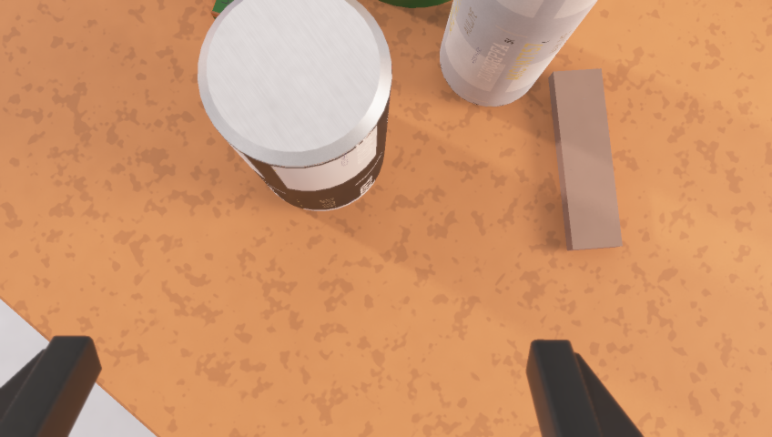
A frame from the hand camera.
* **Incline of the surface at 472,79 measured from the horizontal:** 90 deg
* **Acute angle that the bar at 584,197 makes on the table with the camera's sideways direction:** 86 deg
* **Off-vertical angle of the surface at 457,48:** 0 deg
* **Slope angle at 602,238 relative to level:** 0 deg
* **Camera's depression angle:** 83 deg
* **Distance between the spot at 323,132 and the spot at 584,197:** 167 millimeters
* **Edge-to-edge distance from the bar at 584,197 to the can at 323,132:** 90 millimeters
